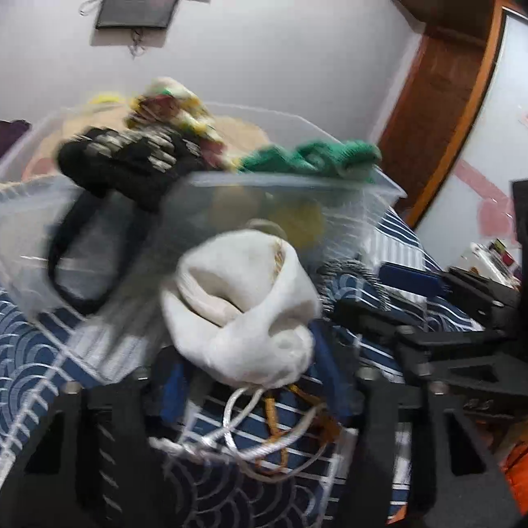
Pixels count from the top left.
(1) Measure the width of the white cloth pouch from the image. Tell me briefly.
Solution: Around 6.3 cm, I'd say.
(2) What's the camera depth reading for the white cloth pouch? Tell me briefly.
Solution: It's 9.4 cm away.
